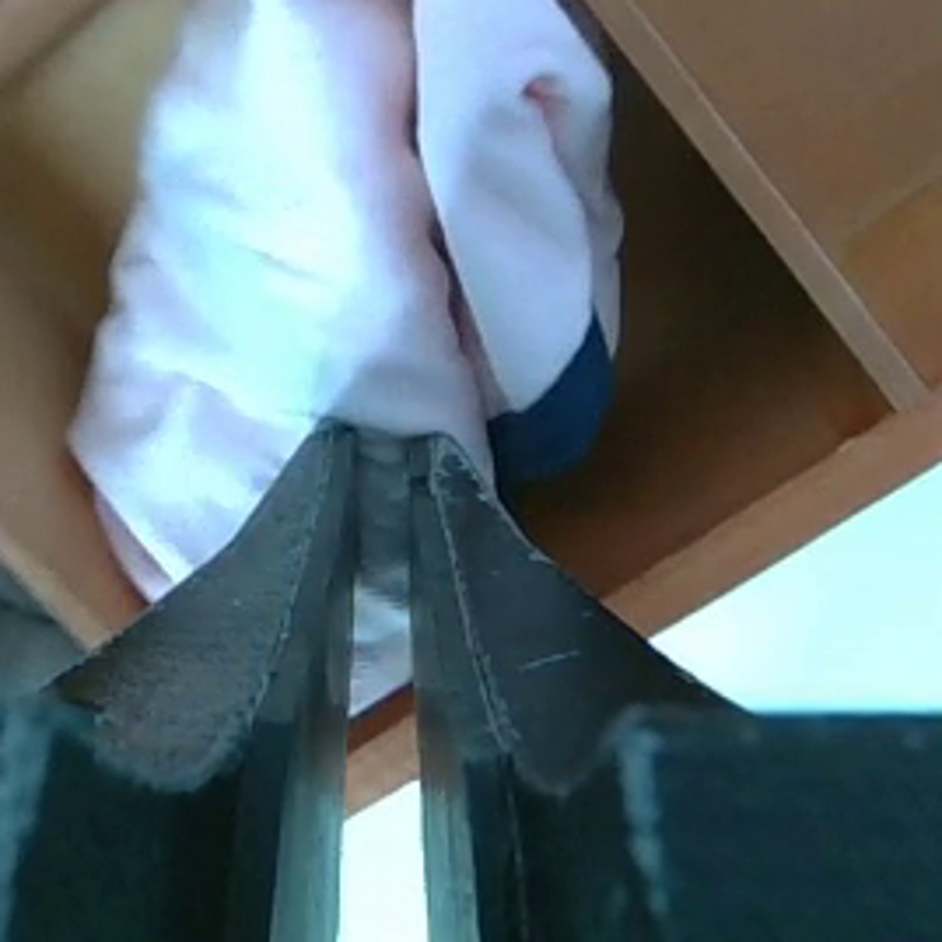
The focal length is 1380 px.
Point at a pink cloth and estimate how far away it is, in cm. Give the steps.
Location: (379, 229)
Endpoints: (143, 151), (613, 264)
Span in pixels = sqrt((613 - 143)^2 + (264 - 151)^2) = 483 px
True span: about 4.9 cm
Distance from the camera = focal length * true span / span in pixels = 1380 * 4.9 / 483 = 14.0 cm
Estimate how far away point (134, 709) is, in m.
0.076
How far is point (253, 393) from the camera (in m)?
0.139
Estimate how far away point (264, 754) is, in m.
0.076
